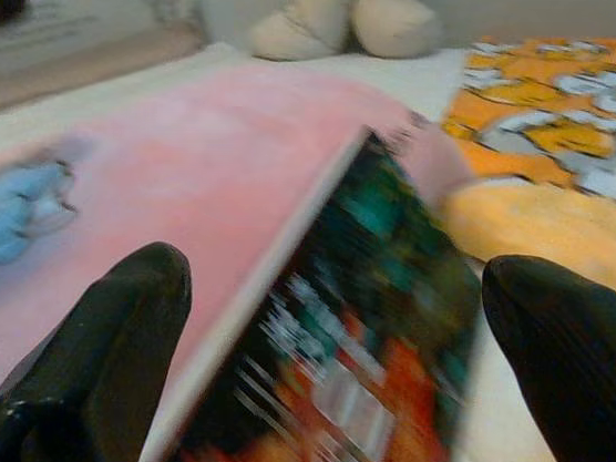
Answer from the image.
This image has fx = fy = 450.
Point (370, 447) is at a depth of one hundred eighty-eight millimetres.
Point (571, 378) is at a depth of seventy-one millimetres.
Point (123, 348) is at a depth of sixty-six millimetres.
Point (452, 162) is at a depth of three hundred sixty-eight millimetres.
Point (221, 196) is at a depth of two hundred three millimetres.
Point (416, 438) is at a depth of two hundred nine millimetres.
